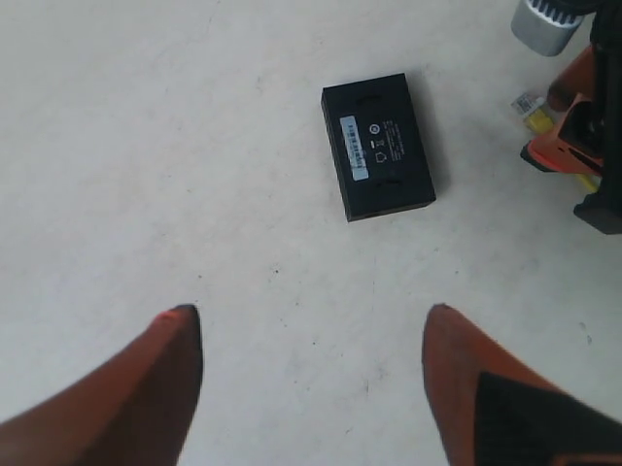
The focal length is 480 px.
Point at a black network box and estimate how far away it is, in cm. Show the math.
Position in the image: (381, 164)
Edge pixels: (363, 81), (392, 211)
Size in the image = √((392 − 363)² + (211 − 81)²) = 133 px
Physical size ≈ 8.3 cm
Depth = focal length × physical size ÷ size in the image = 480 × 8.3 ÷ 133 = 30.0 cm
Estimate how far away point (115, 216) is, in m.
0.301
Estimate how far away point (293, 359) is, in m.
0.288
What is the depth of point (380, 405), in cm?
28.5
